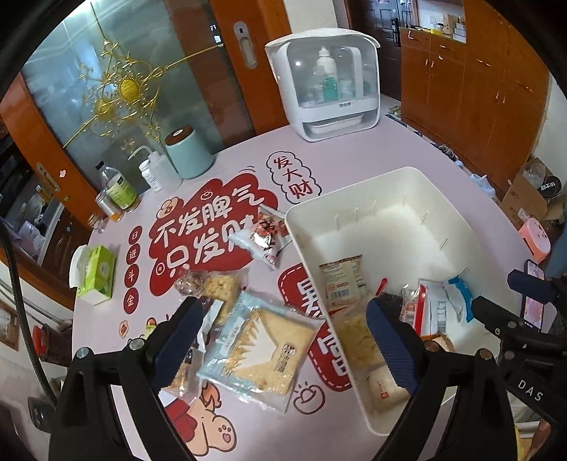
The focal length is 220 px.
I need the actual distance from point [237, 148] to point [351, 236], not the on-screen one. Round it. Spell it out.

Forty-five centimetres.

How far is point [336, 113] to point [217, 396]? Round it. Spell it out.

Sixty-three centimetres.

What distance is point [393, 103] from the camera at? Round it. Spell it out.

Two hundred four centimetres.

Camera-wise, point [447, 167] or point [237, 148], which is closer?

Point [447, 167].

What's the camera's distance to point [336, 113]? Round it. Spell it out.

Forty-six centimetres.

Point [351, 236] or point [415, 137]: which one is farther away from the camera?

Point [415, 137].

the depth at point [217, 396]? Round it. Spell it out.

Twenty-six centimetres.

